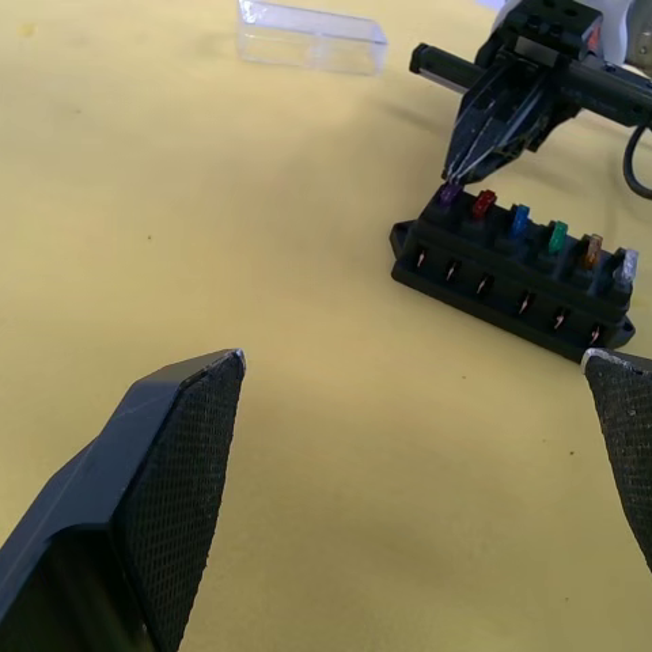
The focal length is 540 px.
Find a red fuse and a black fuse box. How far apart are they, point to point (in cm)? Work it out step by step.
Red fuse: pixel (486, 200), depth ≈ 22.2 cm
Black fuse box: pixel (537, 281), depth ≈ 21.8 cm
Difference across the image ≈ 3.9 cm
Depth difference = 22.2 - 21.8 = 0.4 cm
Straight-line distance = √(difference across the image² + depth difference²) = √(3.9² + 0.4²) = 3.9 cm
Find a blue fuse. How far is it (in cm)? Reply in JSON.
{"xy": [522, 213], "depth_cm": 22.2}
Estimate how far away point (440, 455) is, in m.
0.186
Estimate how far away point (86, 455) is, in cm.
6.4
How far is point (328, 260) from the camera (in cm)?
24.5
